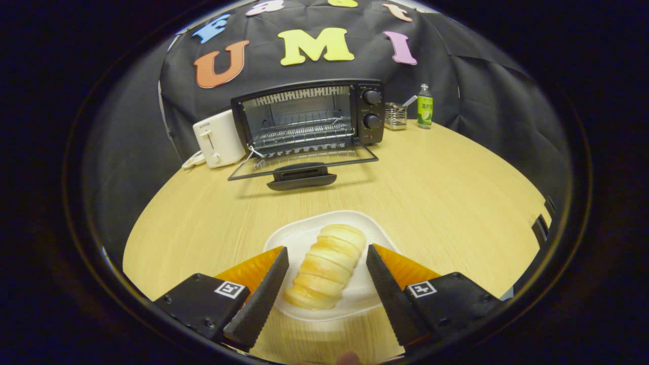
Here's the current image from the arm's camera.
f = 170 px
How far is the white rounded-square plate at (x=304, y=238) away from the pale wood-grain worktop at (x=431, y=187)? 21.9 cm
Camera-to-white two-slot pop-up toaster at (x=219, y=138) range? 32.5 cm
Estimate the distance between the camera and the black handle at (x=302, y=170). 24.8 cm
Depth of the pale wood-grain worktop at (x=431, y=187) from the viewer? 24.1 cm
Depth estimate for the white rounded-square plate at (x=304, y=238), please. 19.2 cm
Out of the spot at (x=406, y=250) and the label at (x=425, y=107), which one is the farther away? The label at (x=425, y=107)
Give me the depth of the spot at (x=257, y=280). 8.6 cm
